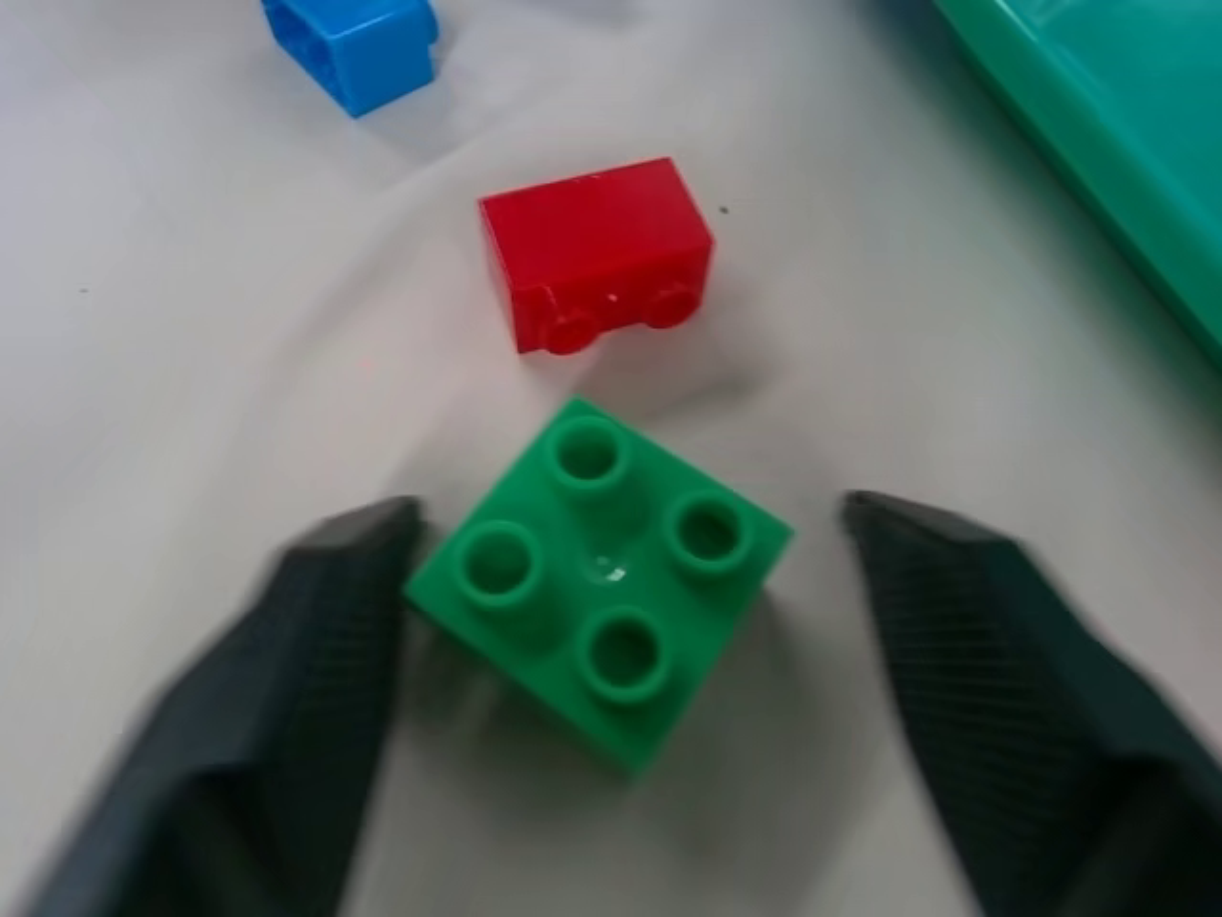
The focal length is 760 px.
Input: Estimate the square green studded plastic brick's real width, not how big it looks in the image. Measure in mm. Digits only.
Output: 32
